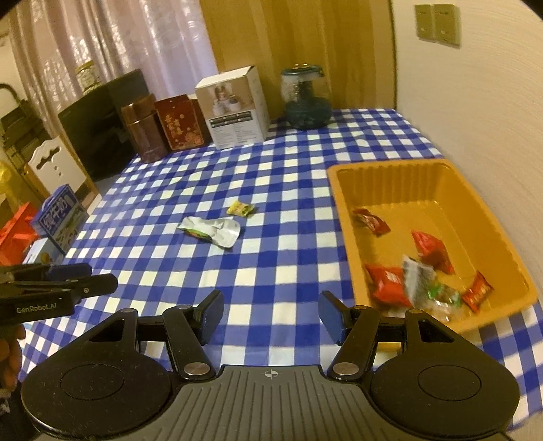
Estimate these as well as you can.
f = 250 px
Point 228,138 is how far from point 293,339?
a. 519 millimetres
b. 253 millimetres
a.
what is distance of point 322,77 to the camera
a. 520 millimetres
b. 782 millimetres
a.
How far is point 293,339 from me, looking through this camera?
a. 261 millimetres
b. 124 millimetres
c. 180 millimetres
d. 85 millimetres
a.
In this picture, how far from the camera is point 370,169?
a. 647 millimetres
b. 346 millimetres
b.
